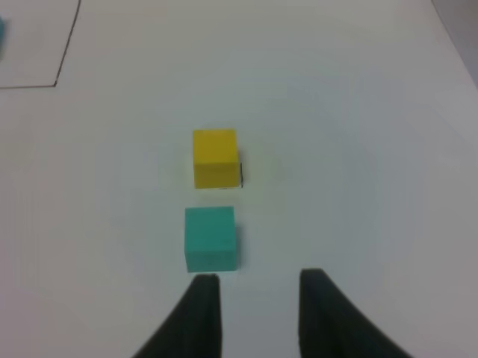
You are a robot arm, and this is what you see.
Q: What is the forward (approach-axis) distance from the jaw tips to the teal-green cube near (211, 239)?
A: About 21.2 centimeters.
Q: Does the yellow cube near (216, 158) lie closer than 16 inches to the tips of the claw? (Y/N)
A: Y.
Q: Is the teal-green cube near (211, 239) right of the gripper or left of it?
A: Left.
